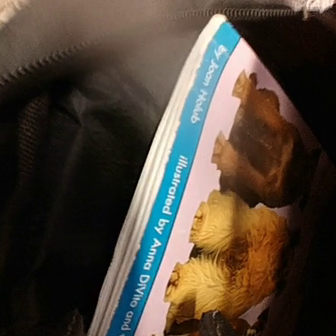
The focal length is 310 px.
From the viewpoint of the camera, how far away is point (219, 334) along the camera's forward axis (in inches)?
3.06

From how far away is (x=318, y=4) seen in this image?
26.2 cm

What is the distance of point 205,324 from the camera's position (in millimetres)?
87

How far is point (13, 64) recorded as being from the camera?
9.4cm

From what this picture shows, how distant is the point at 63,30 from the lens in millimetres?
103

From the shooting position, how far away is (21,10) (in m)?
0.091

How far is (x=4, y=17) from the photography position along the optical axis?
8.8 centimetres
